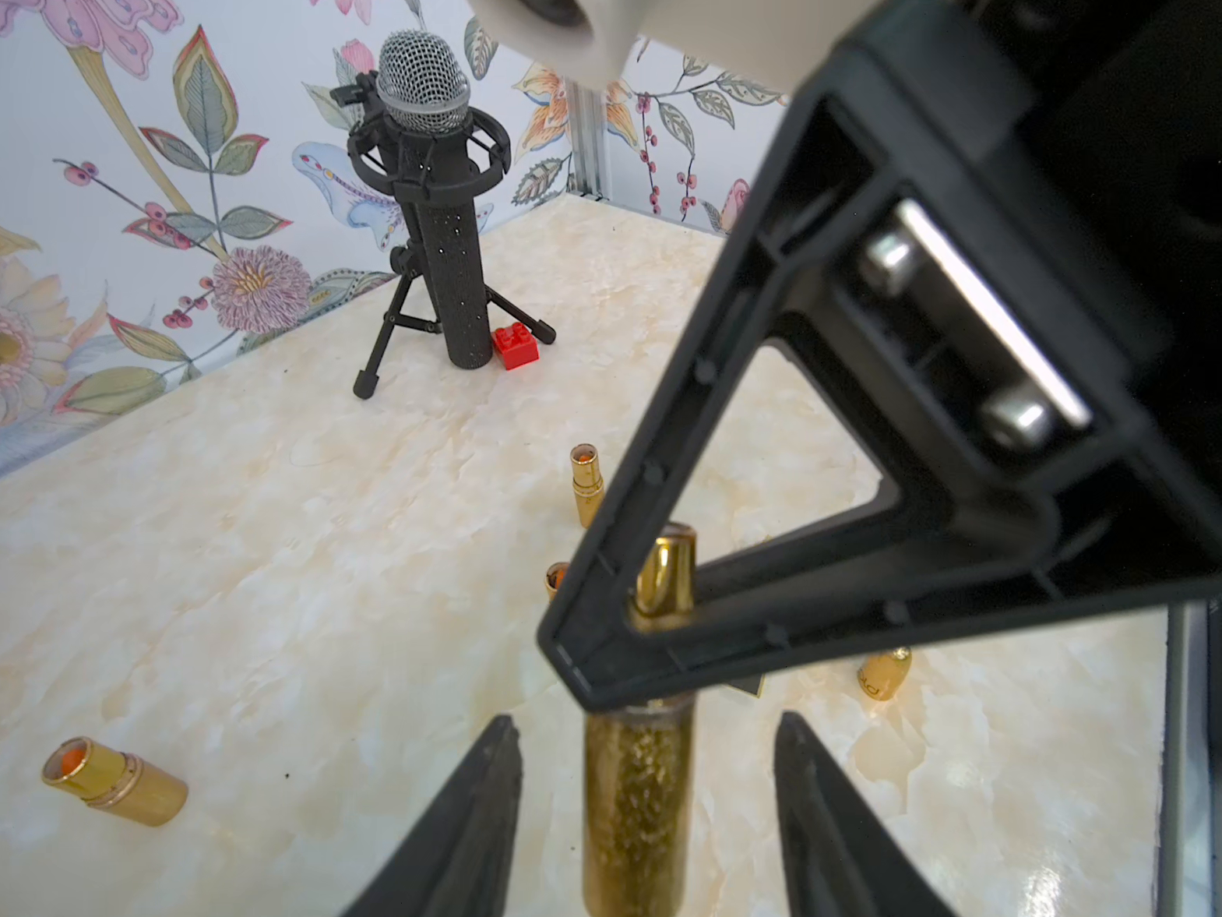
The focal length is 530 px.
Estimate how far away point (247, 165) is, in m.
0.480
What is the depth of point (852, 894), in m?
0.061
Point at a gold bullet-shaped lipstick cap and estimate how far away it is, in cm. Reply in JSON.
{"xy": [124, 786], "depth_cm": 22.2}
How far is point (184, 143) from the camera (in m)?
0.441
